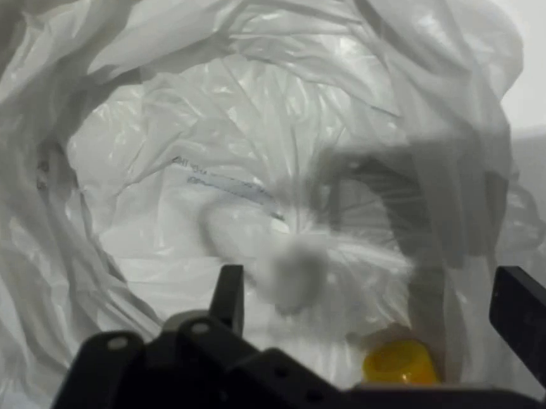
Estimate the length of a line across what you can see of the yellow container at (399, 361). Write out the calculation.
Actual size: about 3.8 cm
Edge pixels: (363, 362), (432, 362)
Size in the image = 432 - 363 = 69 px
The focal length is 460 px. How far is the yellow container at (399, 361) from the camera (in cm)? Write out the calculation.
Depth = focal length * actual size / size in the image = 460 * 3.8 / 69 = 25.3 cm
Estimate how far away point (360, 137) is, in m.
0.24
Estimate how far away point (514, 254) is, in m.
0.23
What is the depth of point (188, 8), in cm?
21.2
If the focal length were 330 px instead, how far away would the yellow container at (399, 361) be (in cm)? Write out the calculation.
Depth = focal length * actual size / size in the image = 330 * 3.8 / 69 = 18.2 cm
